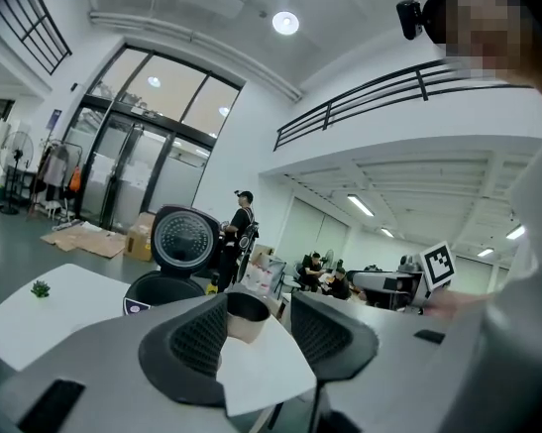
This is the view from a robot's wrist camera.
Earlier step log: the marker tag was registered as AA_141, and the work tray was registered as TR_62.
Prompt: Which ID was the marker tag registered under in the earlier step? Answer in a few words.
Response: AA_141

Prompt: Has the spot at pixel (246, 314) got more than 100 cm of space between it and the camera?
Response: No

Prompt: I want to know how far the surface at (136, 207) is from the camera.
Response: 239 cm

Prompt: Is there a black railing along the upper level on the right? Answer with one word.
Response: Yes

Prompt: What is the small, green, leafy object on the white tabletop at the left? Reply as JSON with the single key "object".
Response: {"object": "plant"}

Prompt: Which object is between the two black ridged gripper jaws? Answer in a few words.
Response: A cup-like container

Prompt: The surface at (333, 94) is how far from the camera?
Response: 239 cm

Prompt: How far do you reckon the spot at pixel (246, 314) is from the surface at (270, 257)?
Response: 286 cm

